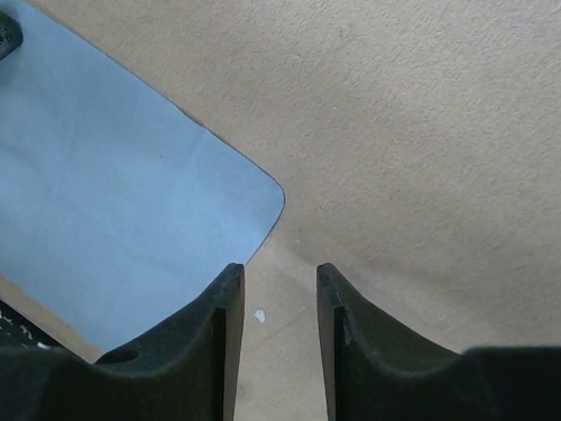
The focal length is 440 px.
Query: Work out how far the spot at pixel (91, 183) is from the cloth at pixel (97, 197). In metres, please. Tell me briefly.
Result: ~0.006 m
Query: Does the spot at pixel (122, 51) appear closer to the camera than the cloth at pixel (97, 197) in this picture? Reply YES or NO.
Result: YES
Query: Is the spot at pixel (91, 183) or is the spot at pixel (401, 150) the farther one from the camera? Tell me briefly.
Result: the spot at pixel (91, 183)
Query: So how far away from us is the spot at pixel (89, 82) in this picture, in metres? Tell me briefly.
Result: Close to 0.170 m.
